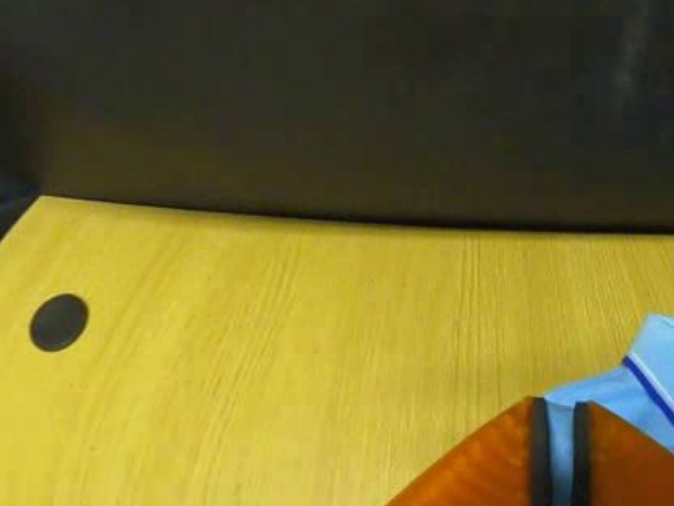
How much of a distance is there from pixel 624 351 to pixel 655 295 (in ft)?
0.175

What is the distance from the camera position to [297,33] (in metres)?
0.245

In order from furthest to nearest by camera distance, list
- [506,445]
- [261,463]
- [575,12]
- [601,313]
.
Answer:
[601,313]
[261,463]
[575,12]
[506,445]

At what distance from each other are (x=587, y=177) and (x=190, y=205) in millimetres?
276

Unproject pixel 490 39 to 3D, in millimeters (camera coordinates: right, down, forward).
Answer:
(68, -117, 223)

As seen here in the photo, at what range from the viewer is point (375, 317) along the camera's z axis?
0.975 feet

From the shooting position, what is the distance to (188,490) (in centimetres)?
22.9

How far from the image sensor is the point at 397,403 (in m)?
0.252

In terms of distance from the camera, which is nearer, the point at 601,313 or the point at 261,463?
the point at 261,463

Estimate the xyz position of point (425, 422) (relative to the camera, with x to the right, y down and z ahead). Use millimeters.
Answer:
(36, 93, 240)

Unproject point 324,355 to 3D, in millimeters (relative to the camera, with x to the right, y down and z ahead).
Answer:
(-10, 63, 282)

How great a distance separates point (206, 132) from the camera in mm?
312

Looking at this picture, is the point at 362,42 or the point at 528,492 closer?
the point at 528,492

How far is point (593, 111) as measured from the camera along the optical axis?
0.239 m

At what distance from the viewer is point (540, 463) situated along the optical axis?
0.103 meters

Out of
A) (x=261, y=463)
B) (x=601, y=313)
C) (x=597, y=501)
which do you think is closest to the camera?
(x=597, y=501)

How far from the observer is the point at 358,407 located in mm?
254

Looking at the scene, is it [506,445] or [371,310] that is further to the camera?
[371,310]

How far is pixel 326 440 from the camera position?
24.3 cm

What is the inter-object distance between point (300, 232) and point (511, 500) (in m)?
0.284

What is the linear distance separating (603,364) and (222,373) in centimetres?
20.8

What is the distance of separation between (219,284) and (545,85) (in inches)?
9.40

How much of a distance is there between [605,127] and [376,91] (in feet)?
0.420
